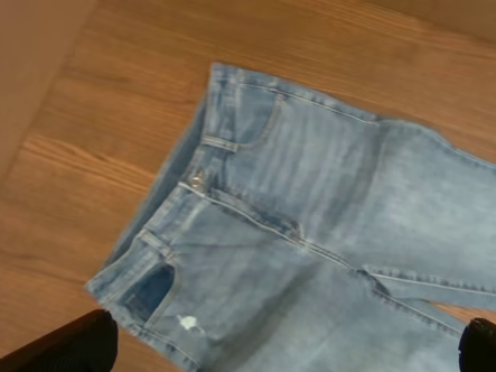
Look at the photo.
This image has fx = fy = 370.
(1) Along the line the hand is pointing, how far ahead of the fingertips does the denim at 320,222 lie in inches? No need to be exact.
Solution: Approximately 15 inches.
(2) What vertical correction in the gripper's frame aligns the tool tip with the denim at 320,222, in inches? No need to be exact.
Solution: It's 7 inches down in the gripper's frame.
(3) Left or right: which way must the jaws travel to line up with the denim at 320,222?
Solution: Right, as far as I can tell.
